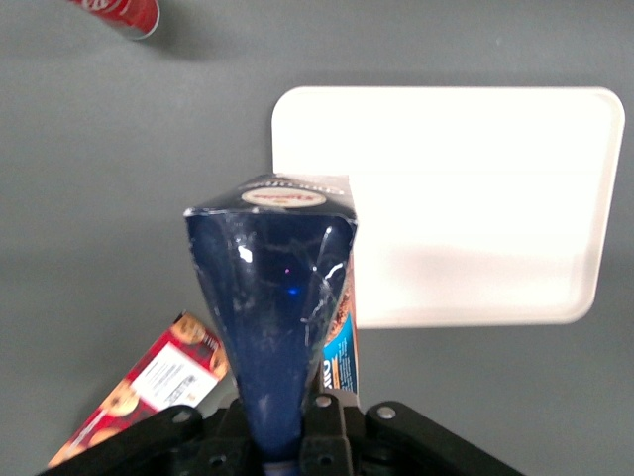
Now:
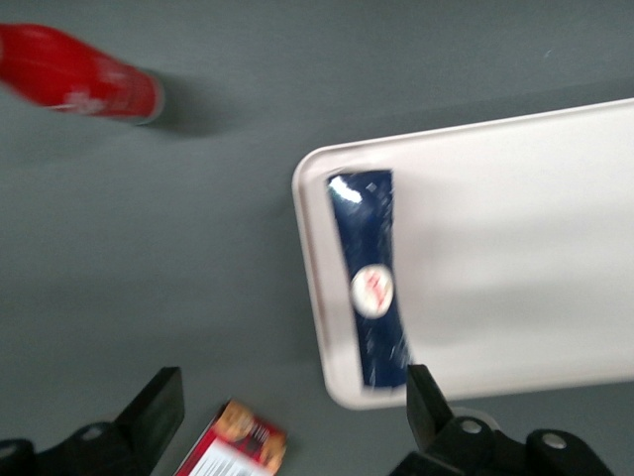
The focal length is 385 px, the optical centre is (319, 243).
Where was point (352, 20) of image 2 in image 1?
out of view
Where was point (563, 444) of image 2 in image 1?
on the gripper
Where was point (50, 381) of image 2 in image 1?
out of view
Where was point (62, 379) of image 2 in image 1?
out of view
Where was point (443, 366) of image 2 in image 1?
hidden
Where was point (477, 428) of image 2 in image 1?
on the gripper
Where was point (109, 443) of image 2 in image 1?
on the gripper
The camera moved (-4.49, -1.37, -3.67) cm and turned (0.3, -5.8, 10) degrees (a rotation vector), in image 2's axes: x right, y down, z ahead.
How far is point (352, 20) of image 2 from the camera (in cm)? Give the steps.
Same point in image 1: out of view, so can't triangulate
Estimated depth ≈ 31.6 cm
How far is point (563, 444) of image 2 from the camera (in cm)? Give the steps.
Same point in image 1: it moves with the camera, so can't triangulate
Estimated depth ≈ 9.2 cm
